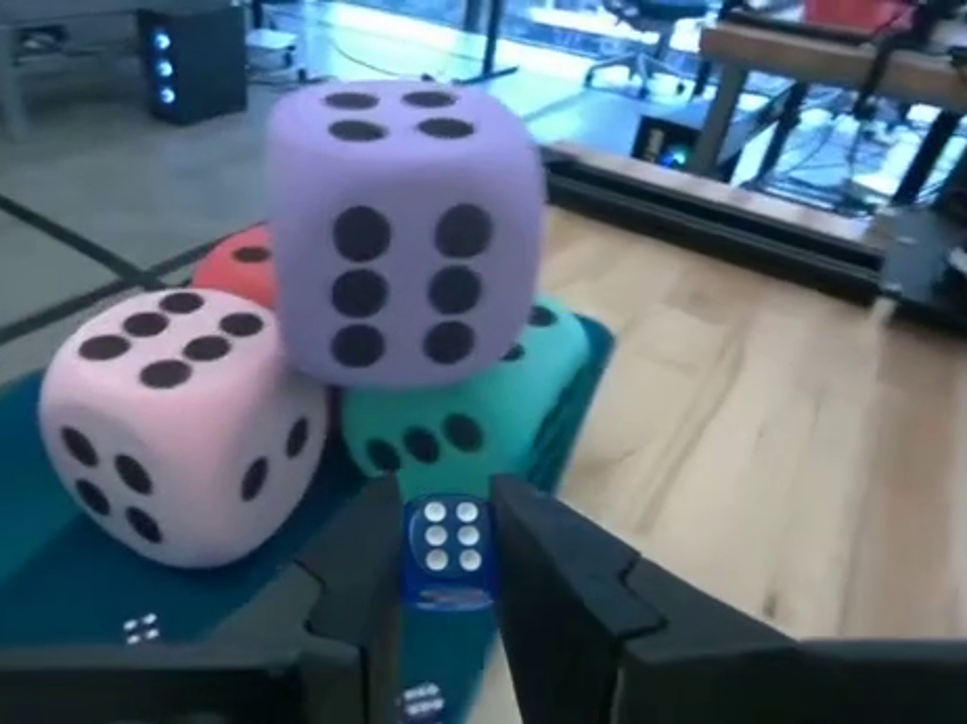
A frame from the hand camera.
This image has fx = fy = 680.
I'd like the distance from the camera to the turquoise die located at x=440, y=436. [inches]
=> 10 in.
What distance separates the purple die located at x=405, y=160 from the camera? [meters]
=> 0.18 m.
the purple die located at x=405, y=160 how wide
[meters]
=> 0.08 m.
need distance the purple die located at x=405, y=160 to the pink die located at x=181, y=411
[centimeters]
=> 10 cm.
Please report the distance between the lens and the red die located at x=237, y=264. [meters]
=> 0.29 m.
